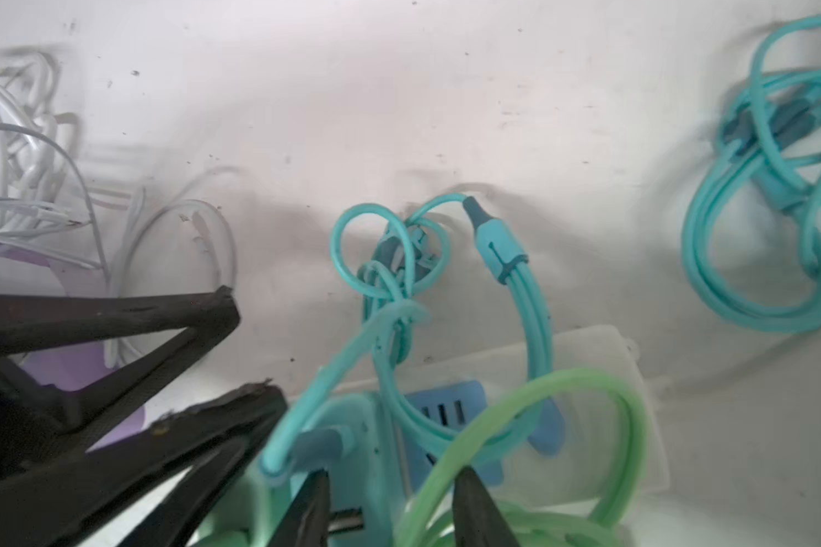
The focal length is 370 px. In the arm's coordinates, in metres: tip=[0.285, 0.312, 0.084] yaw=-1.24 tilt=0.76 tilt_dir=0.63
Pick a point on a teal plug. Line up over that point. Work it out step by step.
Teal plug: pixel (357, 412)
Where the gripper would land: (389, 483)
Offset right in the picture ~ -0.009 m
Offset up in the picture ~ 0.016 m
Picture right, in the arm's axes = (cos(yaw), sin(yaw)) = (cos(-1.24), sin(-1.24)) = (0.325, -0.946)
Picture up, in the arm's axes = (-sin(yaw), cos(yaw)) = (0.946, 0.325)
Move = offset right * picture right + offset up * picture up = -0.009 * (0.325, -0.946) + 0.016 * (0.946, 0.325) = (0.012, 0.014) m
Goal = tip + move = (0.285, 0.312) + (0.012, 0.014) = (0.297, 0.326) m
Length of the move = sqrt(0.012**2 + 0.014**2) = 0.018 m
Already lined up (within 0.02 m)? 0.018 < 0.02, so yes
